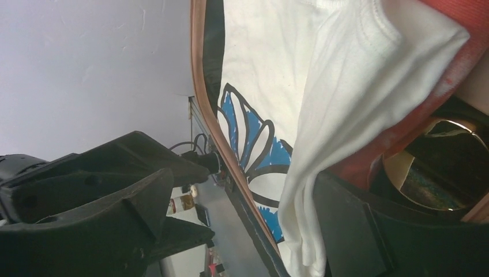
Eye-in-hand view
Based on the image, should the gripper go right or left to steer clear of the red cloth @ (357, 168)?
Left.
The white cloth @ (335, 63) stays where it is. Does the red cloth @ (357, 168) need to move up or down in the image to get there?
Up.
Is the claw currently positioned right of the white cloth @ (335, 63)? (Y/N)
N.
